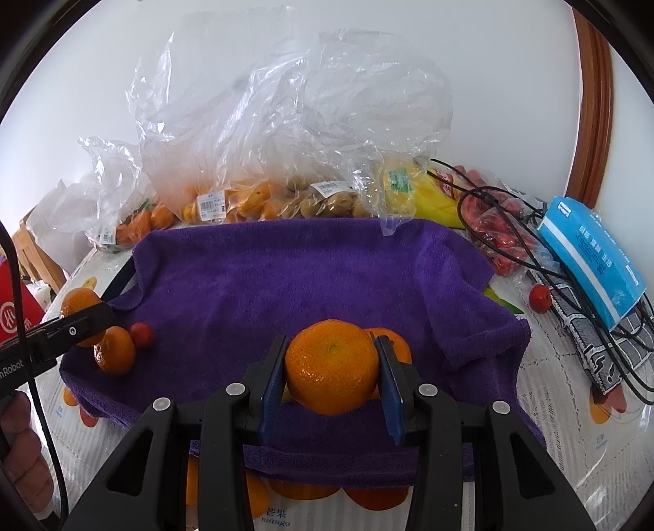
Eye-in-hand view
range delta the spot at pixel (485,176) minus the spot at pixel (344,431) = 6.8 in
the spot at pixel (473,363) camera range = 5.0 in
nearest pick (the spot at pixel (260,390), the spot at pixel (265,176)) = the spot at pixel (260,390)
